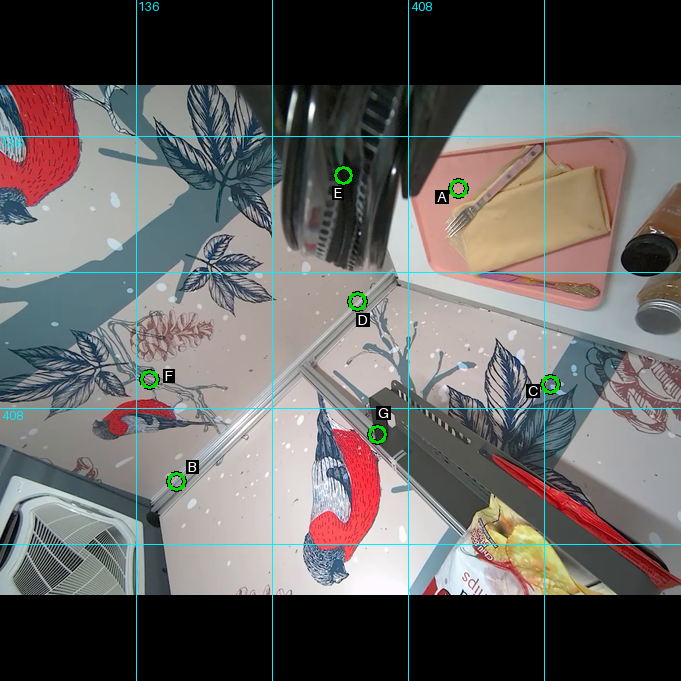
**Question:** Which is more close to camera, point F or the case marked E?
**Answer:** The case marked E

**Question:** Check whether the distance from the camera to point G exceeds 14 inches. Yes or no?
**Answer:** Yes

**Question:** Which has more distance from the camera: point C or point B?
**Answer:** Point B

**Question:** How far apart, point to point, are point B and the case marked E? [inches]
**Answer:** 37.9 inches

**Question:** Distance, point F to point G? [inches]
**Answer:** 21.4 inches

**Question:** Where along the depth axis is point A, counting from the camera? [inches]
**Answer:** 21.2 inches

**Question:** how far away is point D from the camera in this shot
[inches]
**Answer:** 38.4 inches

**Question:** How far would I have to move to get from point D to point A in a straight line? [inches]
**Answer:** 19.3 inches

